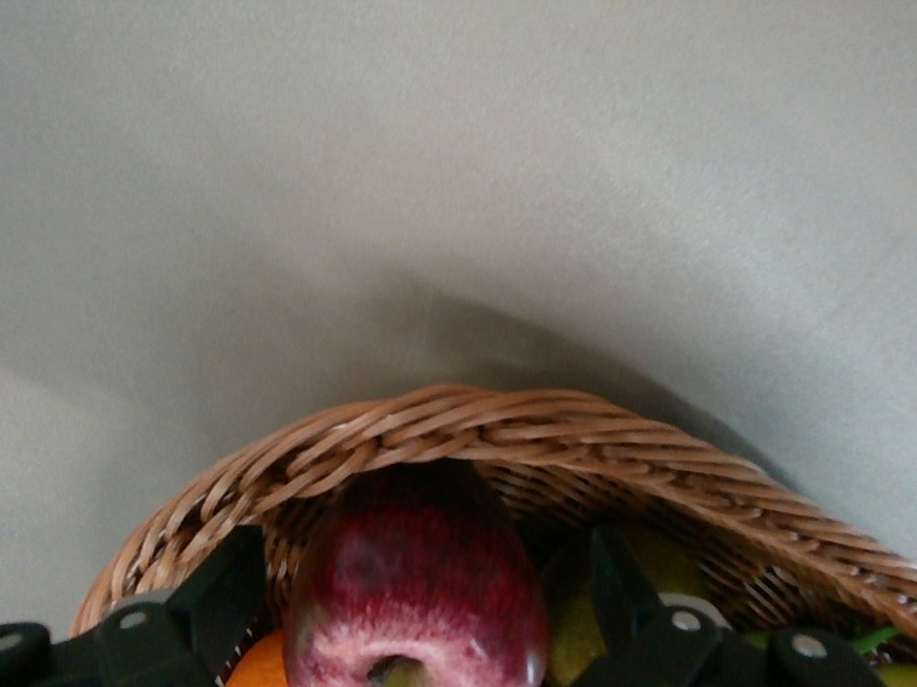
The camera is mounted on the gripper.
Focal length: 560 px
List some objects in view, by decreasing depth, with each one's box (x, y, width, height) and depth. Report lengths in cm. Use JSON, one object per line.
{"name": "yellow-green fruit", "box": [542, 525, 166, 162], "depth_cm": 17.7}
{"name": "brown wicker basket", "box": [73, 386, 844, 275], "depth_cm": 14.2}
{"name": "red apple", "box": [284, 459, 265, 228], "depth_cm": 13.5}

